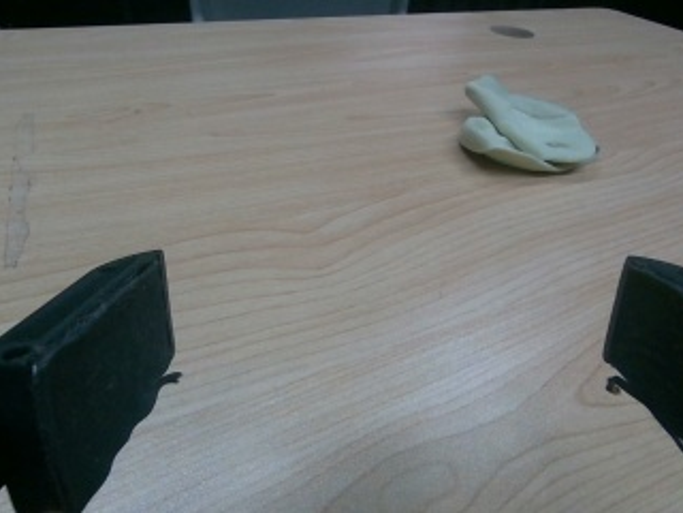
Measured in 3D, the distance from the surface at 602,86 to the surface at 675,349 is 40.4 cm.
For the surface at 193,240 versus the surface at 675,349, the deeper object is the surface at 193,240.
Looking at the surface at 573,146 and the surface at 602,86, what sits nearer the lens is the surface at 573,146.
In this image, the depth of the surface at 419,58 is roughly 42.8 cm.
